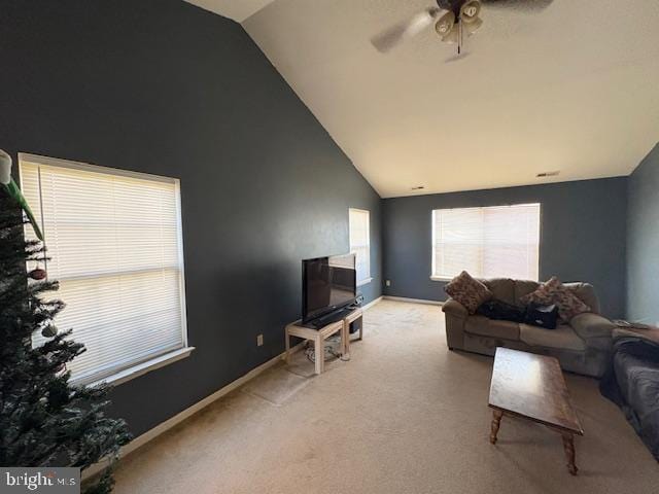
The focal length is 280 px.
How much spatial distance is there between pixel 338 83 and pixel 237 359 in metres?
3.24

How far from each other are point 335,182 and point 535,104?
2.61 metres

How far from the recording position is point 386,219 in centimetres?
615

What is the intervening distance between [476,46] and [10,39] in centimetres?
330

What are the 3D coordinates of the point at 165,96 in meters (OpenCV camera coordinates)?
(-1.26, -1.16, 2.12)

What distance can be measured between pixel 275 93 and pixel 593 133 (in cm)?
385

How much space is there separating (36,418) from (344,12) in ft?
10.7

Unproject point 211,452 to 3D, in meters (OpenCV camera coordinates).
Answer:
(-0.82, 1.42, 1.91)

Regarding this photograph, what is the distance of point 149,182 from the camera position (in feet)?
6.83

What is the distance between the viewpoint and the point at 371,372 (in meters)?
2.98

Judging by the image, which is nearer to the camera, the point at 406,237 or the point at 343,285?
the point at 343,285

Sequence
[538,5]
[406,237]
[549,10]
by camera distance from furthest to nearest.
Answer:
[406,237] > [549,10] > [538,5]

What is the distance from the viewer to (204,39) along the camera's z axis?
7.89 ft

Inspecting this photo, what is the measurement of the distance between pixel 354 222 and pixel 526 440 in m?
3.79

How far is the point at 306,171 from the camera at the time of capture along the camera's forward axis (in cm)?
370

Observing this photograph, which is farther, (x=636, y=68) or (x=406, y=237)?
(x=406, y=237)

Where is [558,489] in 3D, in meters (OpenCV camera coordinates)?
(1.31, 1.38, 1.57)

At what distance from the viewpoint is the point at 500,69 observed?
2721mm

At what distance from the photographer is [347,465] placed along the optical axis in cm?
177

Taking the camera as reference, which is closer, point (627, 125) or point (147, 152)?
point (147, 152)

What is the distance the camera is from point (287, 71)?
3.19 metres

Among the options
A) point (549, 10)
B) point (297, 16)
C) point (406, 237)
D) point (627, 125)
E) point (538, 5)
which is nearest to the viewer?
point (538, 5)

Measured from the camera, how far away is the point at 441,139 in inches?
151
